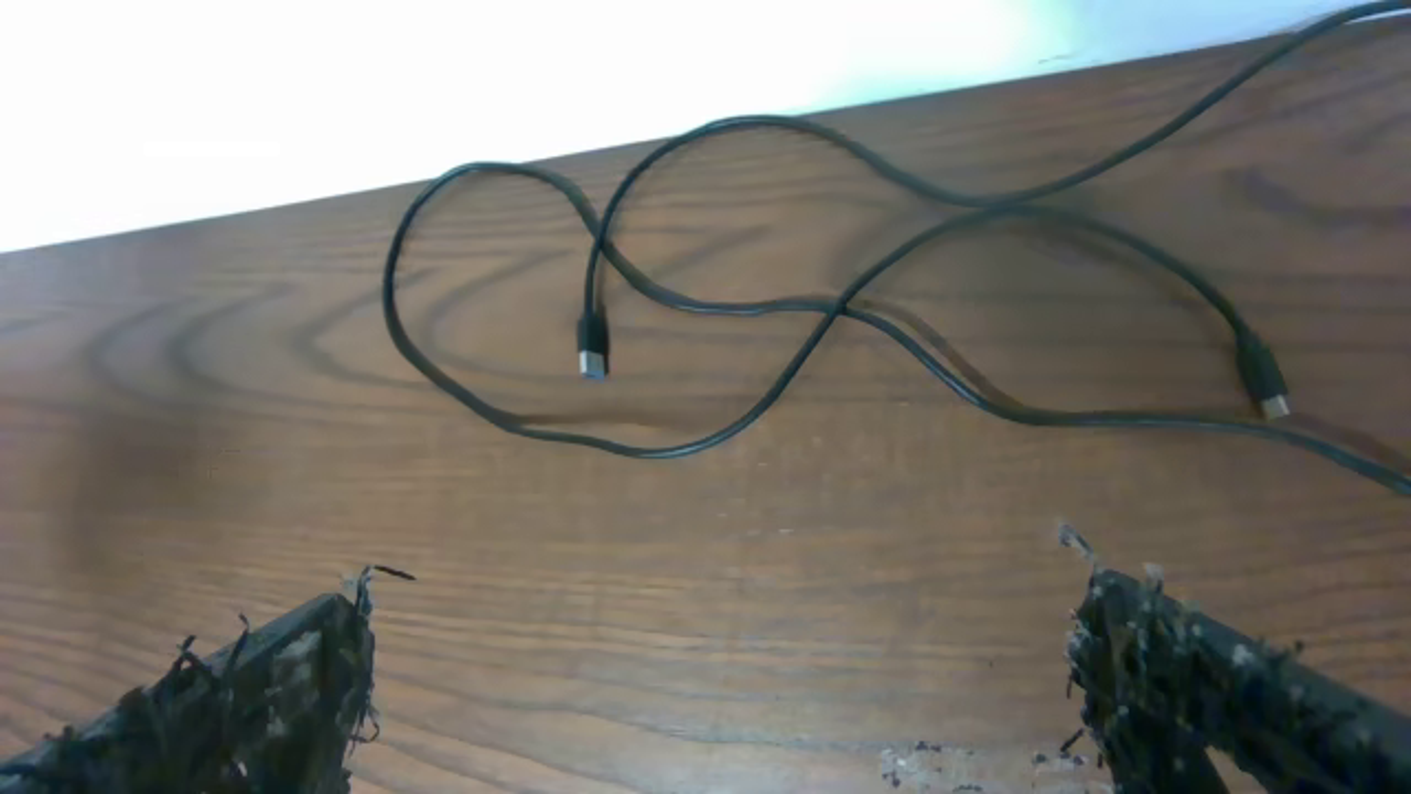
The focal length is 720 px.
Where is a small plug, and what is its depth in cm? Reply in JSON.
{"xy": [1262, 376], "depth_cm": 27.0}
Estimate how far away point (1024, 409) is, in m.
0.301
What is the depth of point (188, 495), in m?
0.435
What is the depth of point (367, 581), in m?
0.378
